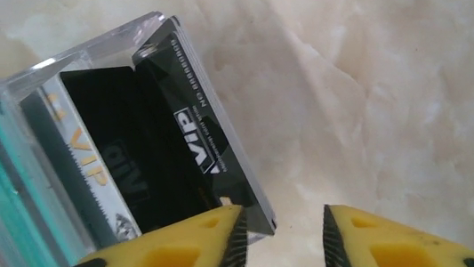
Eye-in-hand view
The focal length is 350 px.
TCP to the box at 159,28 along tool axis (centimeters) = 6.7
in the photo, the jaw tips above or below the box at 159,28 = below
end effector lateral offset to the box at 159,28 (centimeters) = left 5.0
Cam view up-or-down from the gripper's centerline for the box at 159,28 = up
